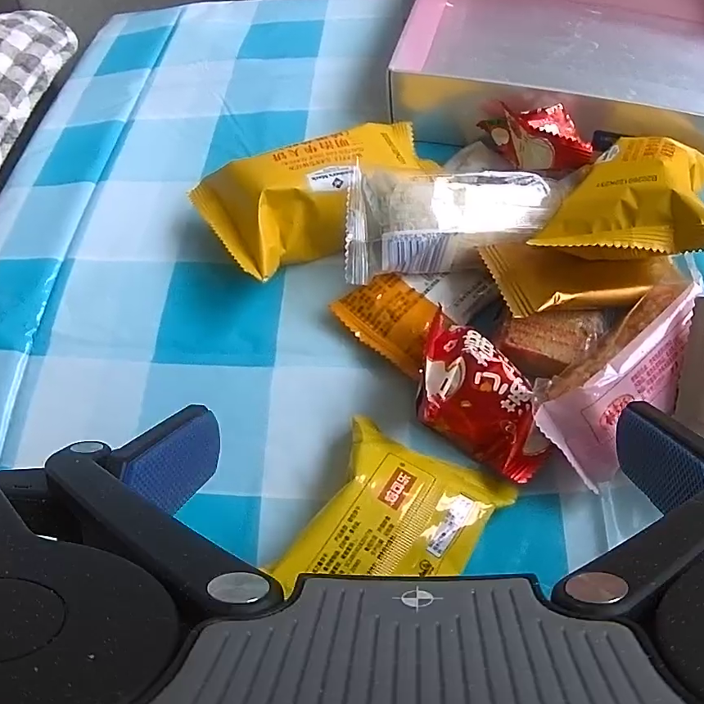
Would pushing the red packet at [475, 396] toward the yellow packet at [275, 208] send it rightward in this image?
no

Turn the image a quarter turn anticlockwise: which of the red packet at [475, 396] or the yellow packet at [275, 208] is then nearer the left-hand edge?
the yellow packet

Which way do you tap the red packet at [475, 396], left or right in this view, to open the gap between it and the yellow packet at [275, 208]?
right

Treating the picture as a map oriented with north at the top, which is further south: the red packet at [475, 396] or the yellow packet at [275, 208]?
the red packet

